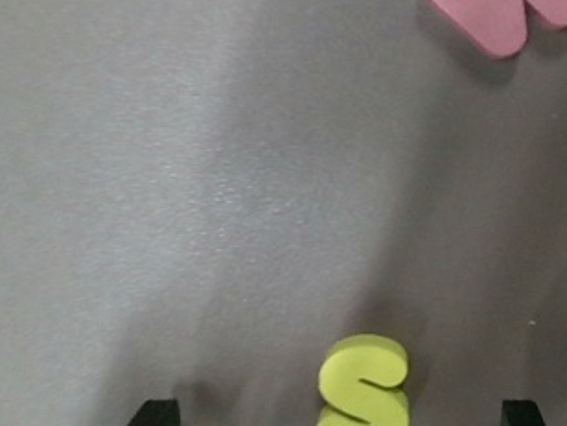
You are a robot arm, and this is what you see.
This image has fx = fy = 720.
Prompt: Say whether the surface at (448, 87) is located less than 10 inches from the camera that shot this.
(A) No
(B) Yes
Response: B

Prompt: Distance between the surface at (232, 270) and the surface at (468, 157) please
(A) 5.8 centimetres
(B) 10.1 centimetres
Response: A

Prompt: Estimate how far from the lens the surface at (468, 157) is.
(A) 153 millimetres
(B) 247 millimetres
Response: A

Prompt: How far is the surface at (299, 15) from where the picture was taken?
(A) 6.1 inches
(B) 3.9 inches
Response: A

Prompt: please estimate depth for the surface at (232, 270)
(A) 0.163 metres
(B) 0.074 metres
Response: A

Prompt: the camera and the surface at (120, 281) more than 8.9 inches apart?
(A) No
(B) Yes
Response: A

